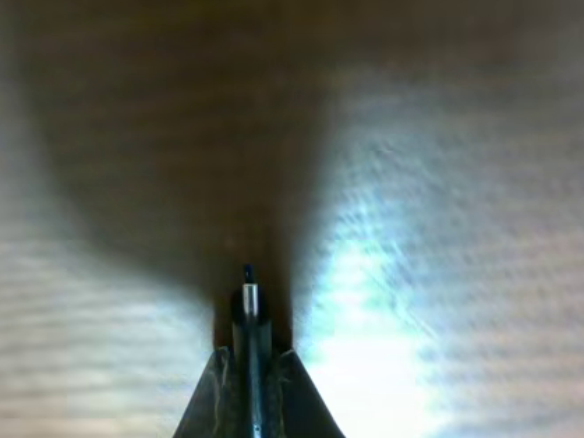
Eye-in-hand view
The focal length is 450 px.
distance camera to the point at (457, 32) (centimeters)	5.9
the point at (305, 322) z-depth (centimeters)	8.8
the point at (485, 335) observed depth (centimeters)	9.2
camera range to the point at (233, 70) (centimeters)	5.9
camera depth of the point at (516, 197) (centimeters)	7.3
the point at (431, 423) depth from viewpoint (centimeters)	10.9
depth of the point at (502, 11) (centimeters)	5.8
